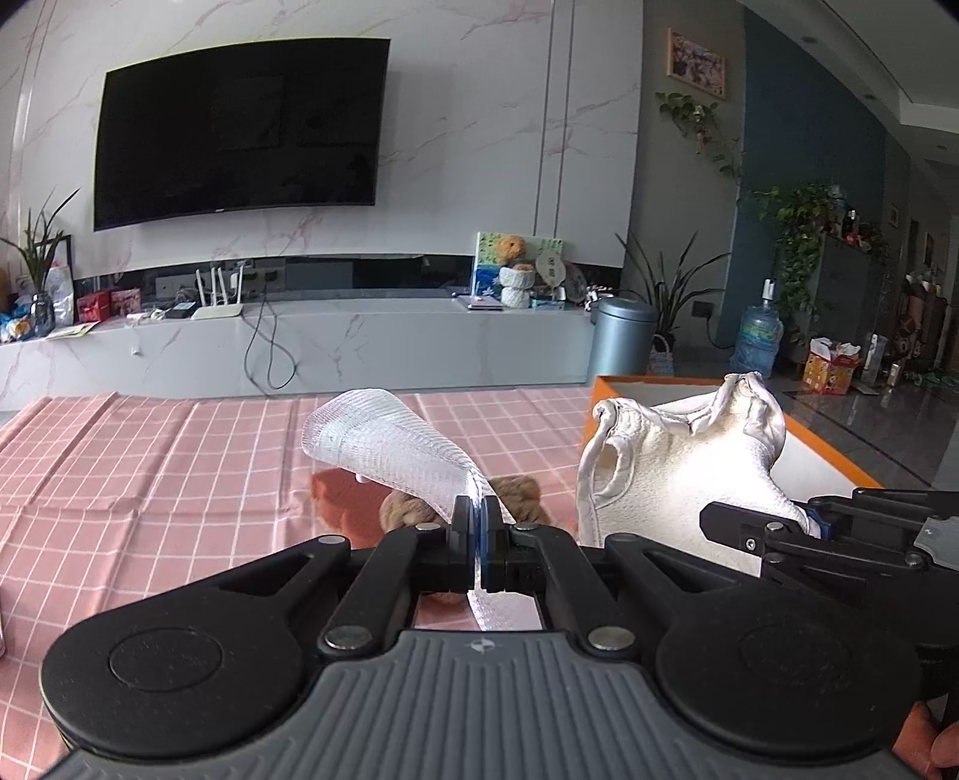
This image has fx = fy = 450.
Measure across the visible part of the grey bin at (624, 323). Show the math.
Real size ≈ 23.1 cm
Edge pixels: (593, 338), (651, 345)
Size in pixels = √((651 − 593)² + (345 − 338)²) = 58 px
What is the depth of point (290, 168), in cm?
136.4
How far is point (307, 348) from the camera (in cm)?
151.4
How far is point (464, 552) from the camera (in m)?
0.100
